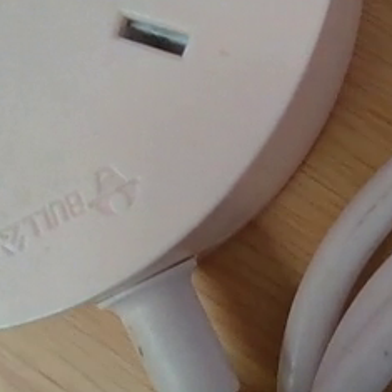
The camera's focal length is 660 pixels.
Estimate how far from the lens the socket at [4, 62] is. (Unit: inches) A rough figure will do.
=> 3 in
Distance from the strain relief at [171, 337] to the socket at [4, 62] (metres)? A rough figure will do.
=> 0.04 m
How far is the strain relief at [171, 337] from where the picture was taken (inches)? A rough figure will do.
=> 3 in
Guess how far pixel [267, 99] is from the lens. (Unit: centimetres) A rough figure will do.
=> 7 cm
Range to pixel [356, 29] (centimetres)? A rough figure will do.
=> 9 cm
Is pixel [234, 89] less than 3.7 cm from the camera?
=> no
